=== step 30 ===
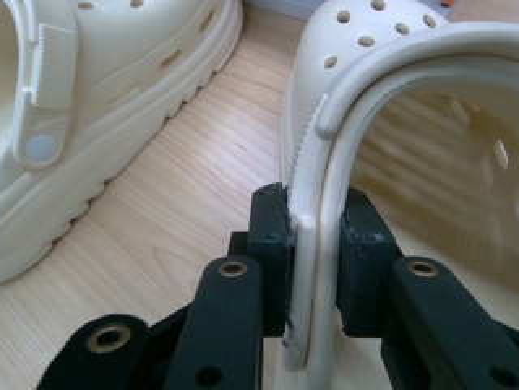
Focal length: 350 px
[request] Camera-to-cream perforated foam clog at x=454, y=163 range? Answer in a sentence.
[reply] The camera's distance to the cream perforated foam clog at x=454, y=163 comes out to 169 millimeters.
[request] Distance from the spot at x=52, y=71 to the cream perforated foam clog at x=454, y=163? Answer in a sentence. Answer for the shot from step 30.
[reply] The distance separating the cream perforated foam clog at x=454, y=163 and the spot at x=52, y=71 is roughly 198 millimeters.
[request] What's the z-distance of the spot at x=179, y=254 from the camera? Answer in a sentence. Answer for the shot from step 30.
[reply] From where the picture was taken, the spot at x=179, y=254 is about 202 millimeters away.
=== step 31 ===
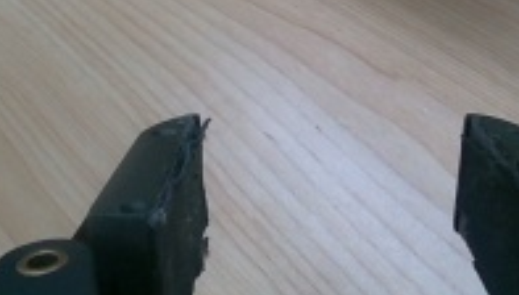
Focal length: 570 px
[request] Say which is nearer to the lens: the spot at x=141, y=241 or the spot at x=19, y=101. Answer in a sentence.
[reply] Looking at the spot at x=141, y=241 and the spot at x=19, y=101, the camera sits closer to the spot at x=141, y=241.
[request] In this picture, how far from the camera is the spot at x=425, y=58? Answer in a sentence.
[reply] The spot at x=425, y=58 has a depth from the camera of 207 millimeters.
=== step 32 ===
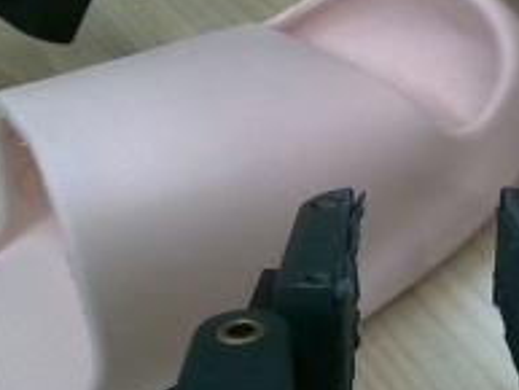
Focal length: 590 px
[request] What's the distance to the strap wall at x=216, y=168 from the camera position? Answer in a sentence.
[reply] In this image, the depth of the strap wall at x=216, y=168 is roughly 131 millimeters.
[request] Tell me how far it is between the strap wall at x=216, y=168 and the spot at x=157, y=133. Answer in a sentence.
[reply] The strap wall at x=216, y=168 and the spot at x=157, y=133 sit about 15 millimeters from each other.
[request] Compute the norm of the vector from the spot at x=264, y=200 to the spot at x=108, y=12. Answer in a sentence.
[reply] Measured point to point, the spot at x=264, y=200 and the spot at x=108, y=12 are 214 millimeters apart.
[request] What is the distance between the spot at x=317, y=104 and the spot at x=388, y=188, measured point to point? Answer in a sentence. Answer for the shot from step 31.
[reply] Going straight from the spot at x=317, y=104 to the spot at x=388, y=188 covers 42 millimeters.
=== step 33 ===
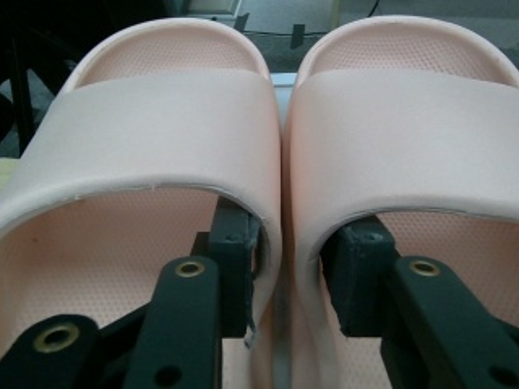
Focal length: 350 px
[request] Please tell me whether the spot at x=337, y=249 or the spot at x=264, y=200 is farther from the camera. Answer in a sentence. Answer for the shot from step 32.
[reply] Between the spot at x=337, y=249 and the spot at x=264, y=200, the object deeper in the scene is the spot at x=264, y=200.
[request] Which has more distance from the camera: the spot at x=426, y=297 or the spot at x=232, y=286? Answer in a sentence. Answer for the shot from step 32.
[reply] Comparing the spot at x=232, y=286 with the spot at x=426, y=297, the object at greater depth is the spot at x=426, y=297.
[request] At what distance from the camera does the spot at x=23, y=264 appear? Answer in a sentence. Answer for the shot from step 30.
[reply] Relative to the camera, the spot at x=23, y=264 sits at a depth of 215 millimeters.
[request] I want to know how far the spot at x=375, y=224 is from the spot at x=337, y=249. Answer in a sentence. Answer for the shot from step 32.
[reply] The Euclidean distance from the spot at x=375, y=224 to the spot at x=337, y=249 measures 60 millimeters.
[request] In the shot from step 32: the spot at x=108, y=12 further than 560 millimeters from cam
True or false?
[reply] False
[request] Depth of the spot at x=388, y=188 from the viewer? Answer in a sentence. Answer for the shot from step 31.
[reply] The depth of the spot at x=388, y=188 is 186 millimeters.
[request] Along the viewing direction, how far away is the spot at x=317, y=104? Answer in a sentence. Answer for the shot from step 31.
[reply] Along the camera's viewing axis, the spot at x=317, y=104 is 208 millimeters out.
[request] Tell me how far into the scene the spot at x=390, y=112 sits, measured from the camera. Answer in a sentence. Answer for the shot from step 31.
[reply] The depth of the spot at x=390, y=112 is 200 millimeters.
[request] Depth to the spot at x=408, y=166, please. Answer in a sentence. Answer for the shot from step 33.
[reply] The camera sees the spot at x=408, y=166 at a depth of 86 millimeters.
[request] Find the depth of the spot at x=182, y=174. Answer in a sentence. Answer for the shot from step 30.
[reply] Relative to the camera, the spot at x=182, y=174 sits at a depth of 224 millimeters.
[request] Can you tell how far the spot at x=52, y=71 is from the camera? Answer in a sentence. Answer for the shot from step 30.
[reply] The camera sees the spot at x=52, y=71 at a depth of 169 millimeters.
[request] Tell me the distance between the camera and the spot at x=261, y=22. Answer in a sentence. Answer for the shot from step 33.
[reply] Along the camera's viewing axis, the spot at x=261, y=22 is 1701 millimeters out.
